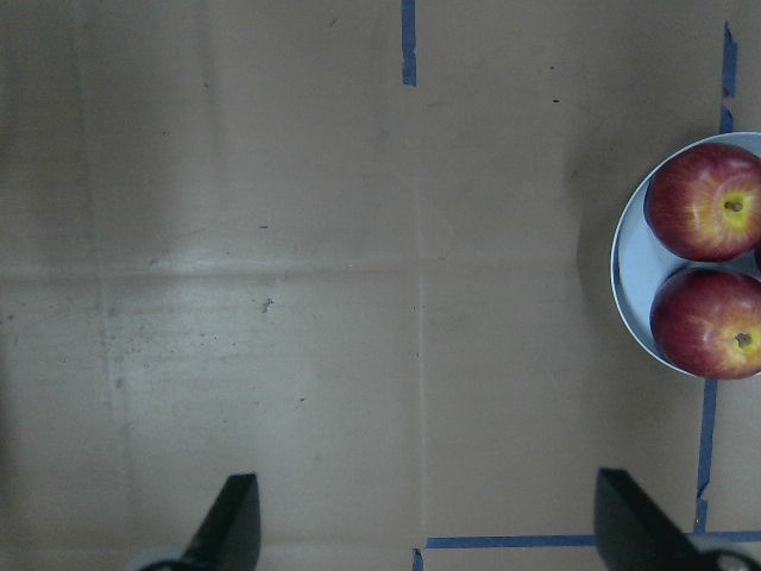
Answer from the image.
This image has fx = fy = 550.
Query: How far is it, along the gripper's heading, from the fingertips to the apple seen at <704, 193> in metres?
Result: about 0.198 m
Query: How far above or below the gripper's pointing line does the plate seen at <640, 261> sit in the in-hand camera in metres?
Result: up by 0.051 m
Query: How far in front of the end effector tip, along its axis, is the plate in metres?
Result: about 0.259 m
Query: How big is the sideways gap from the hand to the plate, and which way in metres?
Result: right by 0.178 m
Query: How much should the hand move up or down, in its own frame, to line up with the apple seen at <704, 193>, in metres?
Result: up by 0.097 m
